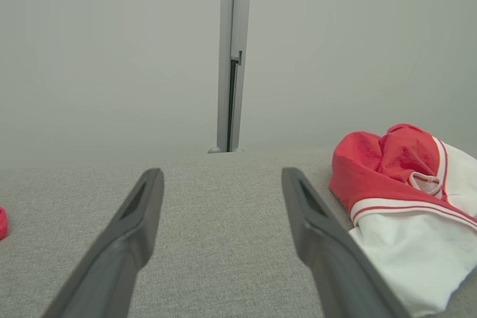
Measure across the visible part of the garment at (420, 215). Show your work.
Actual size ≈ 18.6 cm
Endpoints: (340, 141), (475, 266)
Size in pixels = √((475 - 340)² + (266 - 141)²) = 184 px
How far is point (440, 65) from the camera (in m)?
0.85
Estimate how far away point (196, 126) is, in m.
0.80
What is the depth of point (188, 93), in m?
0.76
